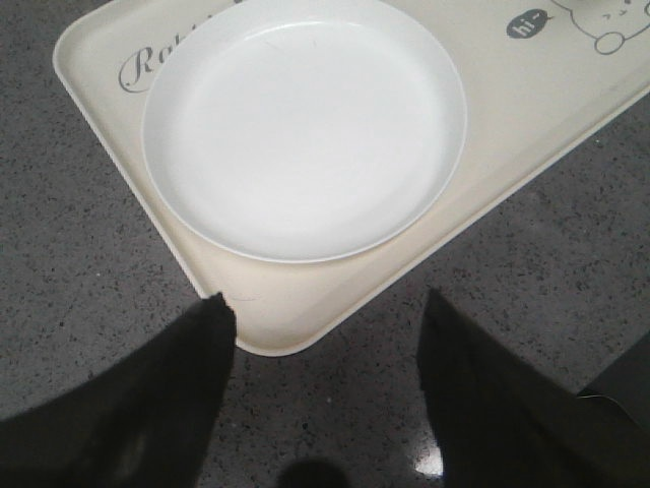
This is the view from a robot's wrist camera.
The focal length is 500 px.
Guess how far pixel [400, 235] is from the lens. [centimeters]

27

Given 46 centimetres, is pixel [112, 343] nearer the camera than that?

Yes.

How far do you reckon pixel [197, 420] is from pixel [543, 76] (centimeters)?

29

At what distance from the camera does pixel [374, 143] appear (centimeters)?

30

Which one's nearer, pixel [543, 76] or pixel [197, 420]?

pixel [197, 420]

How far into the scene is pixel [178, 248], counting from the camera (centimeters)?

27

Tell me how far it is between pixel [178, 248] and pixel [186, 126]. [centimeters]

8

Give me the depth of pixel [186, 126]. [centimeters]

31

